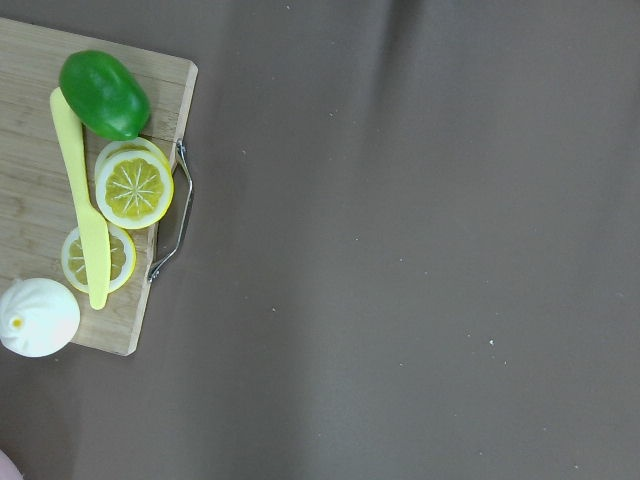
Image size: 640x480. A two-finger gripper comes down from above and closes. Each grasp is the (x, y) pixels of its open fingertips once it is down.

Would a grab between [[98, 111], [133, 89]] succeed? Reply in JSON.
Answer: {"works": false, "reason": "too_narrow"}

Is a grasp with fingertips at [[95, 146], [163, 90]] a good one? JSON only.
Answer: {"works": true}

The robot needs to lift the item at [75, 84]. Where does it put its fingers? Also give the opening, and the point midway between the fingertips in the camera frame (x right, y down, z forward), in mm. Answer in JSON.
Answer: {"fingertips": [[79, 128], [151, 72]], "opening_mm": 70, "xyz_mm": [-155, -104, 347]}

